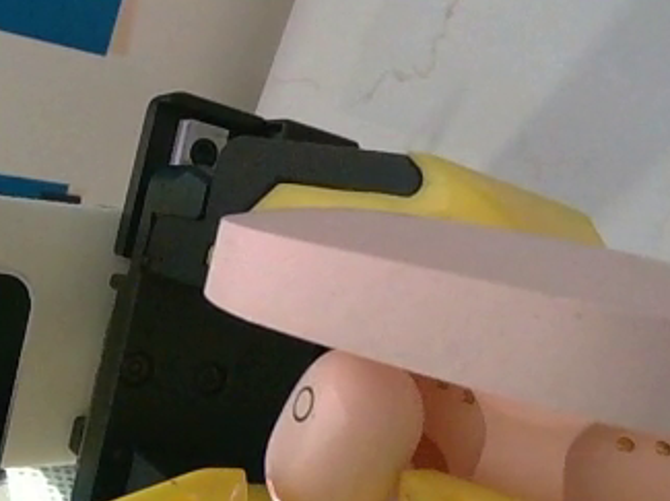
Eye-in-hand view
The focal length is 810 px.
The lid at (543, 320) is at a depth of 6 centimetres.
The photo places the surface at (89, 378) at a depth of 16 centimetres.
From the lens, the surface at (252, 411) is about 15 centimetres away.
